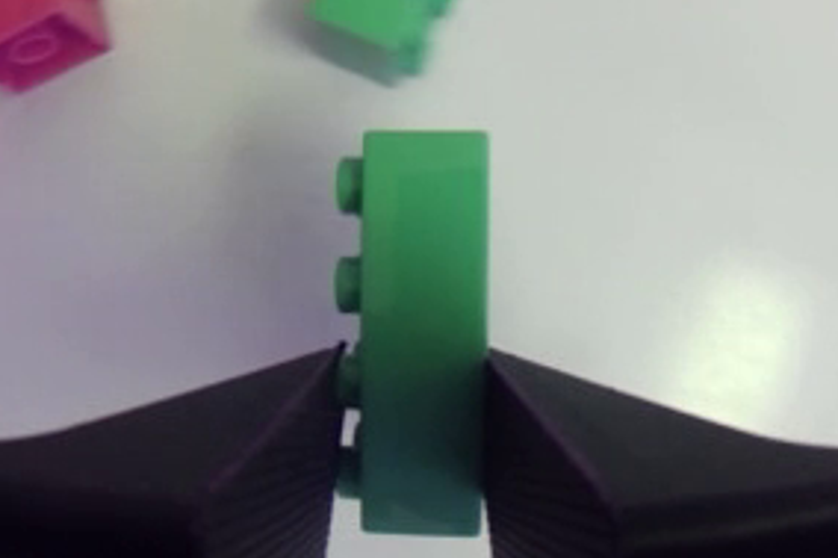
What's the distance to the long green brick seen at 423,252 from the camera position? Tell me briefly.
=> Along the camera's viewing axis, the long green brick seen at 423,252 is 0.102 m out.
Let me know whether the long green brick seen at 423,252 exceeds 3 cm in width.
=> no
